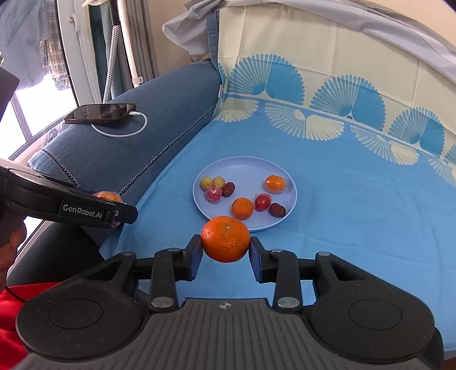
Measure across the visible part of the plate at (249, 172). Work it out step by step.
True span ≈ 20.0 cm
Edge pixels: (196, 177), (294, 206)
Span in pixels = √((294 - 196)² + (206 - 177)²) = 102 px
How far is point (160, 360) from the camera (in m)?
0.034
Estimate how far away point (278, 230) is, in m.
0.359
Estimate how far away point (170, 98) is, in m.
0.488
